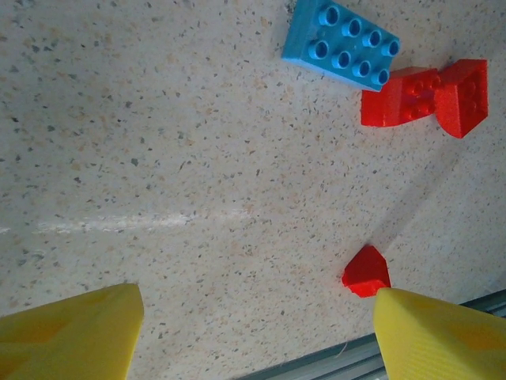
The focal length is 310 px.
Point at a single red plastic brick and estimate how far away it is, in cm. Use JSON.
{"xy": [366, 271], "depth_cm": 25.9}
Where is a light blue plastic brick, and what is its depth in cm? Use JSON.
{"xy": [341, 43], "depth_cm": 16.2}
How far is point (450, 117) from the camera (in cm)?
22.8
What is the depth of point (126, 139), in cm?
15.2
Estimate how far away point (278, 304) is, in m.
0.251
